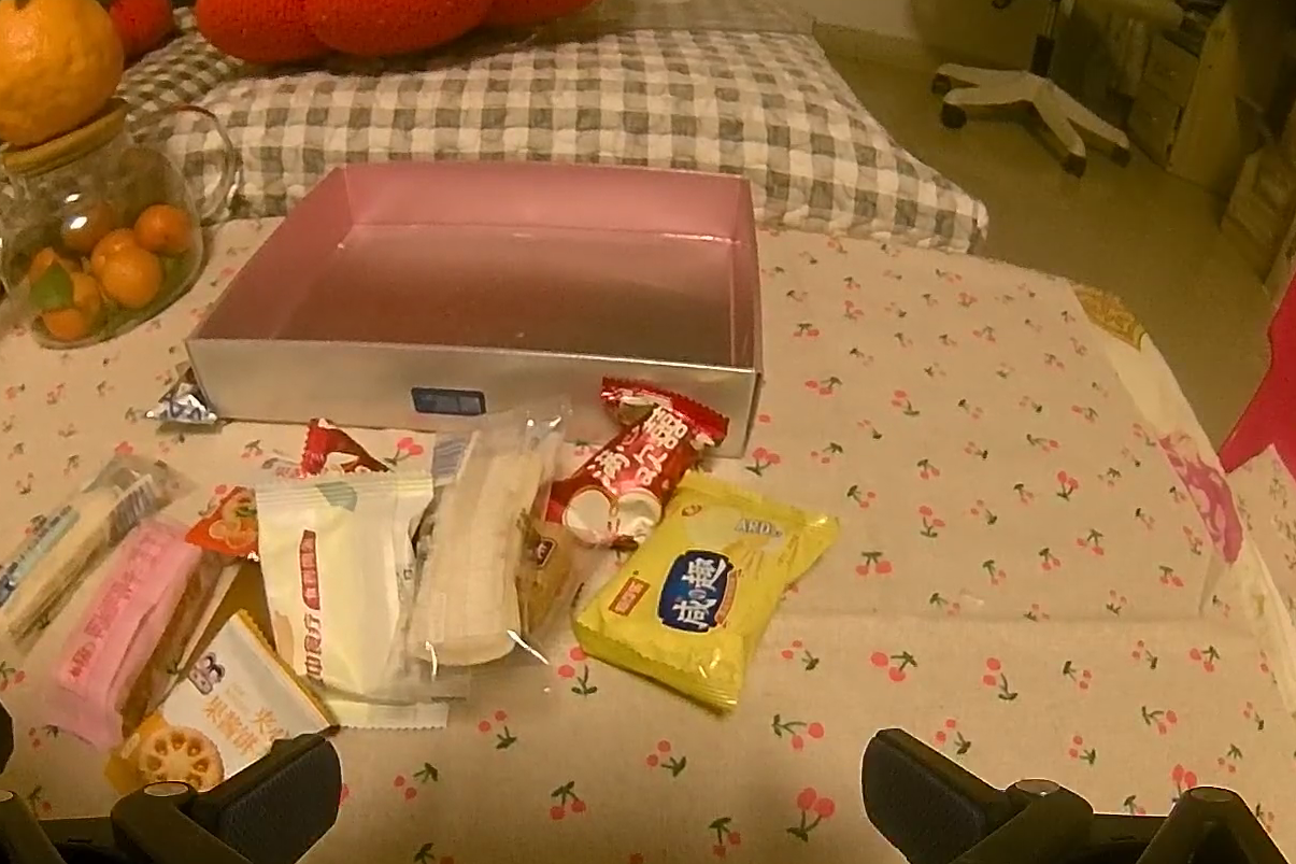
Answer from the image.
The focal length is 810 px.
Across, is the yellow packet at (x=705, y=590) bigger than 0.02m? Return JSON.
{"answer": true}
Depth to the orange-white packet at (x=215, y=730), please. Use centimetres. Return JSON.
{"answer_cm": 22.2}
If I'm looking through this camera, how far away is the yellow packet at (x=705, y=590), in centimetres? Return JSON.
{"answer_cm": 25.8}
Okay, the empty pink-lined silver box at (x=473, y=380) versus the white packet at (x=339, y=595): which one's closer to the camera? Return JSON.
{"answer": "white packet"}
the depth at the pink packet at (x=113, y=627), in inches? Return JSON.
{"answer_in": 9.5}
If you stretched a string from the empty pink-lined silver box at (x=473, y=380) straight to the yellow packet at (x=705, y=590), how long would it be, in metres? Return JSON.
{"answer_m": 0.129}
